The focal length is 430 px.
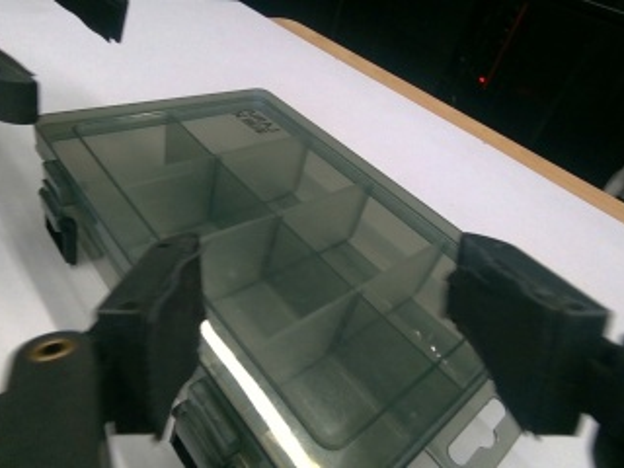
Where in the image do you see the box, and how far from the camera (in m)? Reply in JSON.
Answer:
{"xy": [270, 225], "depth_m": 0.180}

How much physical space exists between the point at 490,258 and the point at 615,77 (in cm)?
182.0

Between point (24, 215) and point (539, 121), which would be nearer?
point (24, 215)

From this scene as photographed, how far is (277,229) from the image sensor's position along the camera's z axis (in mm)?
183

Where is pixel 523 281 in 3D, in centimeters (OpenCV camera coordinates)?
(3.7, 0.8, 7.7)

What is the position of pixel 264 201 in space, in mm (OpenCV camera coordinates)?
(-21, -14, 186)

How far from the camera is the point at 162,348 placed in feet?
0.225

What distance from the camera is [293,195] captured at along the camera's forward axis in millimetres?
265

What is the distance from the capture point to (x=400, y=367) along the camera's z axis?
0.507 ft

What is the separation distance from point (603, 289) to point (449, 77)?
4.945 feet

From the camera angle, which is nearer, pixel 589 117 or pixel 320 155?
pixel 320 155

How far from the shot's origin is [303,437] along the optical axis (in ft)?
0.355

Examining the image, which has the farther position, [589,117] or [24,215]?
[589,117]

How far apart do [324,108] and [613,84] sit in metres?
1.585

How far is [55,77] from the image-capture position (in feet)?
1.000

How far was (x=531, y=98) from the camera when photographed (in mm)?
1754

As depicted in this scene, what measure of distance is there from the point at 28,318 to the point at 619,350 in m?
0.185

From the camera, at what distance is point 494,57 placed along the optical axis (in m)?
1.814
